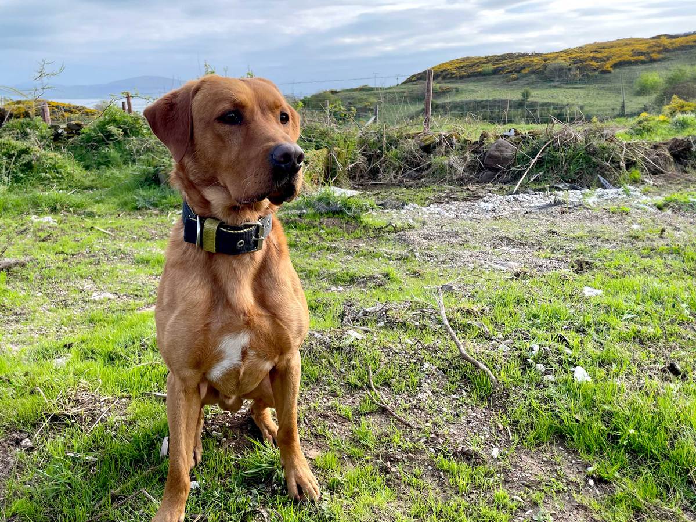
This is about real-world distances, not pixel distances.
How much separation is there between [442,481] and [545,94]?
33.4 m

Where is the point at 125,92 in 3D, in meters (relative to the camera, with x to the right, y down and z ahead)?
(-4.96, -3.76, 10.68)

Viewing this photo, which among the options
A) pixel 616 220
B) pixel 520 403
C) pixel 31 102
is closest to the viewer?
pixel 520 403

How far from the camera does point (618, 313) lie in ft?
13.0

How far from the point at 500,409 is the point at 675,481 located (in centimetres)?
93

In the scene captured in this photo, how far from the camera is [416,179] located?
1091 cm

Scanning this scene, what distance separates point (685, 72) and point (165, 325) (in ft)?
111

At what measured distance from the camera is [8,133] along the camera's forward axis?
1172cm

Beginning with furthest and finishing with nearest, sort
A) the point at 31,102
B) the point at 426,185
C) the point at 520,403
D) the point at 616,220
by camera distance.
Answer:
the point at 31,102 > the point at 426,185 > the point at 616,220 > the point at 520,403

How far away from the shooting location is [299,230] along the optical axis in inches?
291

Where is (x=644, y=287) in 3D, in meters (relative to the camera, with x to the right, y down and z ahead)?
(2.72, 0.25, 4.42)

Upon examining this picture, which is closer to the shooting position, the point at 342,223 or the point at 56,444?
the point at 56,444

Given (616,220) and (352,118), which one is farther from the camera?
(352,118)

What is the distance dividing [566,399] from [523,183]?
25.7ft

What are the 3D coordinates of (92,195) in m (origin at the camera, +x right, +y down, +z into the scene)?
(-5.25, -1.34, 9.84)

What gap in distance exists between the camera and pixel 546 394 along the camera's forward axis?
303cm

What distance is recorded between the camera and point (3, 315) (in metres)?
4.70

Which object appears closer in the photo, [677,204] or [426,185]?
[677,204]

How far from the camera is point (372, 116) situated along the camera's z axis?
13.6 metres

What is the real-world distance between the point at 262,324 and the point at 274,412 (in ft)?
4.24

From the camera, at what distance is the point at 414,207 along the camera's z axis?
8695mm

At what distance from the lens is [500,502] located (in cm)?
236

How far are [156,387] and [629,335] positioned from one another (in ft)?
11.4
